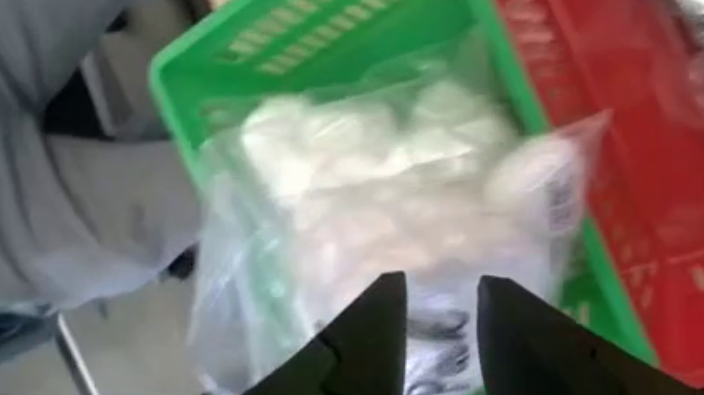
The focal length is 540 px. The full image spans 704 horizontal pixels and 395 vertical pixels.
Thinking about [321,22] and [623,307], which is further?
[321,22]

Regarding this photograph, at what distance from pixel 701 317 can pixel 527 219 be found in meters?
0.061

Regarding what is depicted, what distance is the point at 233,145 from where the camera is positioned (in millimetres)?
183

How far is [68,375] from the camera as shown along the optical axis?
1.650m

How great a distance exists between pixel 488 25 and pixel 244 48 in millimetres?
91

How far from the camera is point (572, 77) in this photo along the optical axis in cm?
17.3

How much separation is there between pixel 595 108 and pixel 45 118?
752mm

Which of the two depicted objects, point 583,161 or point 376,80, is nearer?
point 583,161

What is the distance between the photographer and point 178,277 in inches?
54.47

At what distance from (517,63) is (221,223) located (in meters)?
0.104

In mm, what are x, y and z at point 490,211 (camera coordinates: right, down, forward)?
(36, 4, 138)

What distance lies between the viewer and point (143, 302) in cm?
146.8

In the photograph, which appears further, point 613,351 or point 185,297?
point 185,297

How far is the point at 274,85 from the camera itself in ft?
0.716

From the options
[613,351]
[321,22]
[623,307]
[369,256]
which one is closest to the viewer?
[613,351]

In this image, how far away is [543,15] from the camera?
17.1 centimetres

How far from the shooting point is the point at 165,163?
65.5 cm

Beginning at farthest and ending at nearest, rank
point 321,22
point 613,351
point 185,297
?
point 185,297 → point 321,22 → point 613,351

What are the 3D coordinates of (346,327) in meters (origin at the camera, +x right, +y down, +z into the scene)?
(-0.001, 0.019, 0.079)

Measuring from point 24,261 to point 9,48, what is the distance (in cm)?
25.9

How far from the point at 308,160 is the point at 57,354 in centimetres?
178.3

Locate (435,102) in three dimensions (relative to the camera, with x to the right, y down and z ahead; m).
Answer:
(0.027, -0.030, 0.169)

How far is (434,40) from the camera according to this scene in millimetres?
195
